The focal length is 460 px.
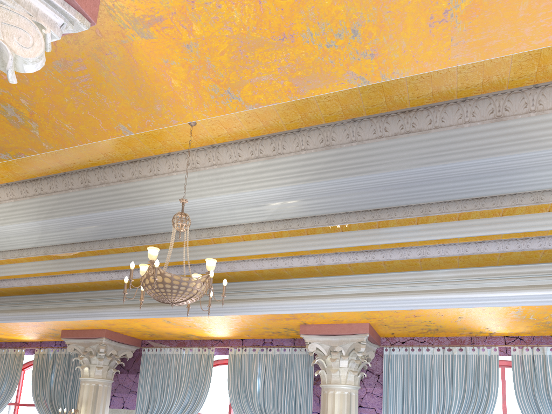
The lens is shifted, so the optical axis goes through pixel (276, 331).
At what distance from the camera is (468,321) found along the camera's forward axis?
6.16m

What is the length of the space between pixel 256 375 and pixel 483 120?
5190 millimetres

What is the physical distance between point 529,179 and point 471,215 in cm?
63

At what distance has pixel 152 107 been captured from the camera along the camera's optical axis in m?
2.29

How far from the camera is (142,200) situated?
6.06m

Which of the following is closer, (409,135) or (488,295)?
(409,135)

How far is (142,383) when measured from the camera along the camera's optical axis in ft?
29.5

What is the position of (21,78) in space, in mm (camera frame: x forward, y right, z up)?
(2144, -1183, 1173)

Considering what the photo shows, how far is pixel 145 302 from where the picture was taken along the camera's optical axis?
7314mm

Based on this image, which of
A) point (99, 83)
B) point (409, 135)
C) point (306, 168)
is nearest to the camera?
point (99, 83)

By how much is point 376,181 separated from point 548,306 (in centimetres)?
243

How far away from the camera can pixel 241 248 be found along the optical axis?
612 cm

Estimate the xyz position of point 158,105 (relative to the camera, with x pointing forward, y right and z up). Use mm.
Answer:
(2276, -581, 1110)

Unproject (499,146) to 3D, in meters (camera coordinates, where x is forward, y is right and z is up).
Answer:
(4.51, 2.18, 1.80)

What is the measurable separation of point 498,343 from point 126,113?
6.30m

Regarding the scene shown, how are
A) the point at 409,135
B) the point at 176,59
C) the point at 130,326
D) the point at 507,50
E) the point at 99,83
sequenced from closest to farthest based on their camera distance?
1. the point at 507,50
2. the point at 176,59
3. the point at 99,83
4. the point at 409,135
5. the point at 130,326

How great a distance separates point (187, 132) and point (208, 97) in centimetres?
336

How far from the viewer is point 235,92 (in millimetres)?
2150

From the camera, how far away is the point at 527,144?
14.5 feet

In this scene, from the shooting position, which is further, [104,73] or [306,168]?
[306,168]

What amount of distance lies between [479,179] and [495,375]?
314 centimetres

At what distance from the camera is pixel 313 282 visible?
654cm

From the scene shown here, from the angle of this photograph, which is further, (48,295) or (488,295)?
(48,295)
